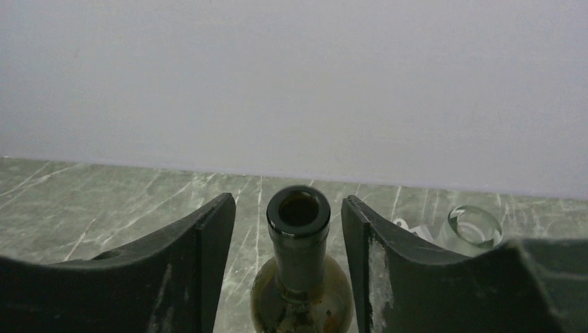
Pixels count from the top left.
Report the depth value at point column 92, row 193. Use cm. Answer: 52.1 centimetres from the camera.
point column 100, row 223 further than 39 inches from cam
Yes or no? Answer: no
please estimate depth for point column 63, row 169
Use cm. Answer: Roughly 56.2 centimetres from the viewpoint.
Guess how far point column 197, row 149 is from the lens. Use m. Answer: Roughly 0.519 metres.
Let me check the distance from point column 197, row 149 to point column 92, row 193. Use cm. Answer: Best guess: 20.2 centimetres.
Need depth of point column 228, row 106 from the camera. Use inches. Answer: Maybe 17.7 inches.
